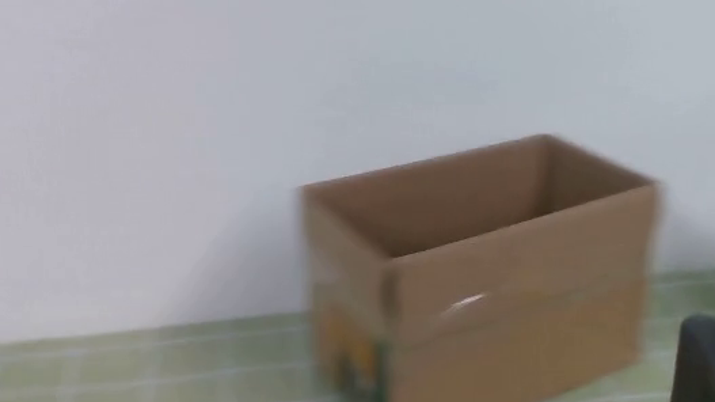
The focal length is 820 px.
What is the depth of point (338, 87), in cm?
55.2
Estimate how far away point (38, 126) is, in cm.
52.3
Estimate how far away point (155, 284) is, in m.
0.585
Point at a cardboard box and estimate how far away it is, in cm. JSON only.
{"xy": [482, 280], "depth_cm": 43.8}
